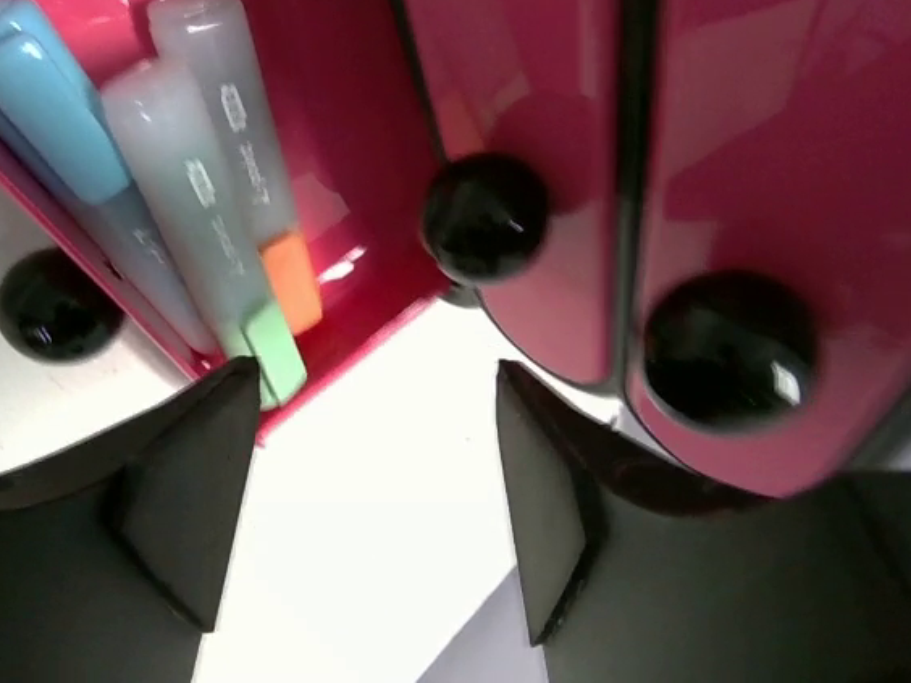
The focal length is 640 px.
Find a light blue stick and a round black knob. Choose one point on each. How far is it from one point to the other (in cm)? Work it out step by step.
Light blue stick: at (29, 79), depth ≈ 13.4 cm
Round black knob: at (485, 215), depth ≈ 14.1 cm
Offset across the image ≈ 10.2 cm
Depth offset = 14.1 − 13.4 = 0.7 cm
Total distance = √(offset across the image² + depth offset²) = √(10.2² + 0.7²) = 10.2 cm
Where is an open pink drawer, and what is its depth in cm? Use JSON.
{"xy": [348, 54], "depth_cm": 20.1}
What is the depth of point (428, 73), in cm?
15.1
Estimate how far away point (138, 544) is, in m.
0.079
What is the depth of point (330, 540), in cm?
38.6
